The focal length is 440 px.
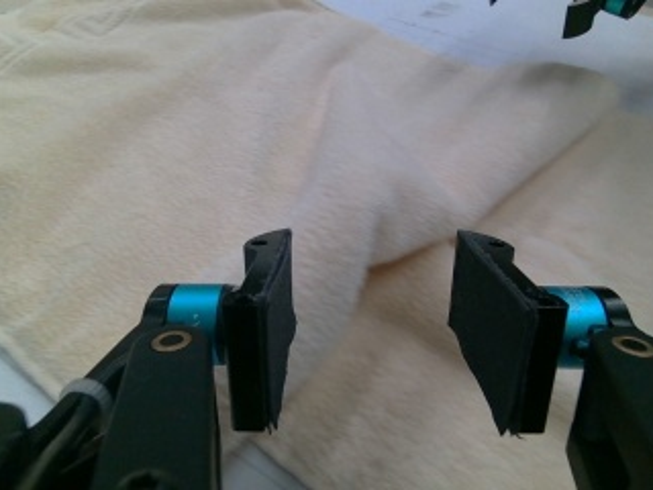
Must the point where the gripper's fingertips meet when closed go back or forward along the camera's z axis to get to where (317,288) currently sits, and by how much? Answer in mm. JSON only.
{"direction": "forward", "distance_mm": 49}

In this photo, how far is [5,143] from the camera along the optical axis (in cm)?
25.0

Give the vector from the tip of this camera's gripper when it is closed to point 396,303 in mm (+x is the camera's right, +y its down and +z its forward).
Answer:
(19, 18, 77)

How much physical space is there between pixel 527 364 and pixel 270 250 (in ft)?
0.175

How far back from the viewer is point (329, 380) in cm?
16.6

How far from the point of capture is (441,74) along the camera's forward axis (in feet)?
1.105

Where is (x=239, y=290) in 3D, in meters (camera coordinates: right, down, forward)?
(-0.015, 0.008, 0.079)

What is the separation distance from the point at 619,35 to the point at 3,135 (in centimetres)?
50.8

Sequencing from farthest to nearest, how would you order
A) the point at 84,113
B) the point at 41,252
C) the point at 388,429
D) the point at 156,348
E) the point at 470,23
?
the point at 470,23, the point at 84,113, the point at 41,252, the point at 388,429, the point at 156,348

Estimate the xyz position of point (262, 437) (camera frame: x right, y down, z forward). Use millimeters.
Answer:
(-22, 66, 151)

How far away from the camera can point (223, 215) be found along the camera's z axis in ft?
0.728

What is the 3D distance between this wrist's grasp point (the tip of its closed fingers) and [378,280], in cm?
8.5

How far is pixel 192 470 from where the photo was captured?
0.153ft

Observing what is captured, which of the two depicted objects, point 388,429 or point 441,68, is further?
point 441,68

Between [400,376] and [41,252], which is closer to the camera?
[400,376]

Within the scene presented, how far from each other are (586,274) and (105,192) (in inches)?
9.50

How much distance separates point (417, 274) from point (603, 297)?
119 mm

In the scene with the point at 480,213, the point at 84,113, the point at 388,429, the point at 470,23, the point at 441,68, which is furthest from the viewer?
the point at 470,23

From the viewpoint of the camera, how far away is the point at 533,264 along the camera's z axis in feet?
0.691

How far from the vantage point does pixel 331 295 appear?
0.164 metres

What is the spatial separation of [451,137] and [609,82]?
0.556 ft

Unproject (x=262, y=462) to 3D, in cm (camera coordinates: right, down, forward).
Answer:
(-2.1, 7.2, 14.6)

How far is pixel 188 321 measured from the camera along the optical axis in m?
0.079

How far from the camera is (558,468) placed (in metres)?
0.148

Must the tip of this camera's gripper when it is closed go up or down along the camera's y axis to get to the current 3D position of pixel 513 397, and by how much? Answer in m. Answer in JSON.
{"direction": "down", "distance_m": 0.019}

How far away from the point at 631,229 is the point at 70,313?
272mm
